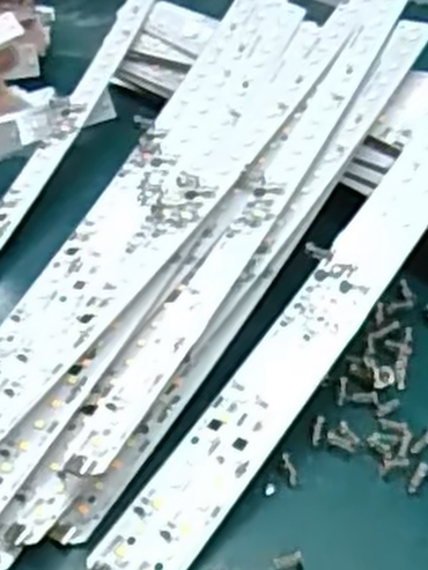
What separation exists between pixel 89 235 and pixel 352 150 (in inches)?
4.84

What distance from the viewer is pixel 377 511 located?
32.0cm

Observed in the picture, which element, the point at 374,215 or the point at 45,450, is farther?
the point at 374,215

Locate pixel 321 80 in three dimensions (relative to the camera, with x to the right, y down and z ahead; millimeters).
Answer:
(49, -94, 429)

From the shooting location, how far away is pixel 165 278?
0.373m

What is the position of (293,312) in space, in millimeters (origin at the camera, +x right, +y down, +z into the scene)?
(31, 11, 358)

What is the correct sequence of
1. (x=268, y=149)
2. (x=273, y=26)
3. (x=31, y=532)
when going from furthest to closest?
1. (x=273, y=26)
2. (x=268, y=149)
3. (x=31, y=532)

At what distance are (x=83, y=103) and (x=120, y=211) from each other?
8.6 cm

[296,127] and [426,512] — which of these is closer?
[426,512]

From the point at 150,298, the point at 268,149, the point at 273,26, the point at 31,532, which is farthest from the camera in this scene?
the point at 273,26

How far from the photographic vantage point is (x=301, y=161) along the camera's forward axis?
0.398m

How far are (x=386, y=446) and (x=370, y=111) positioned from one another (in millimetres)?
157

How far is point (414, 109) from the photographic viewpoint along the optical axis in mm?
408

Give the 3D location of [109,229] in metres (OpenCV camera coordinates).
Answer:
(-0.046, -0.024, 0.418)

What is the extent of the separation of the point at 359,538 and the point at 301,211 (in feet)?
0.459

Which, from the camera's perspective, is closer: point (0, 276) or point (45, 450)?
point (45, 450)

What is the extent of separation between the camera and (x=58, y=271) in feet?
1.348

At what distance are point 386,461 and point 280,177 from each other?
0.424ft

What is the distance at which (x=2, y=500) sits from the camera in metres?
0.318

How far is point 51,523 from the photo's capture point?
12.35 inches

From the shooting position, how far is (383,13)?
1.483 feet

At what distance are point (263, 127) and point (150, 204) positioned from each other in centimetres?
6.1

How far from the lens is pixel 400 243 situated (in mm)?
365
